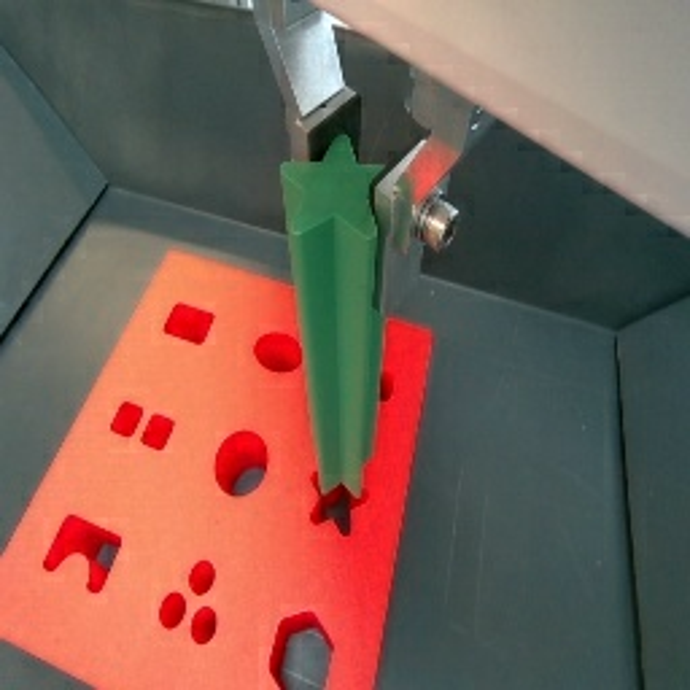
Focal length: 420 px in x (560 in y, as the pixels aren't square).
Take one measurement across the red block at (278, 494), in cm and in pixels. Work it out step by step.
Real size ≈ 23.1 cm
Edge pixels: (57, 456), (402, 516)
Size in pixels = √((402 − 57)² + (516 − 456)²) = 350 px
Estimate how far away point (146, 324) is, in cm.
32.6
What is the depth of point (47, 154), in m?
0.425
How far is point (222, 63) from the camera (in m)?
0.351
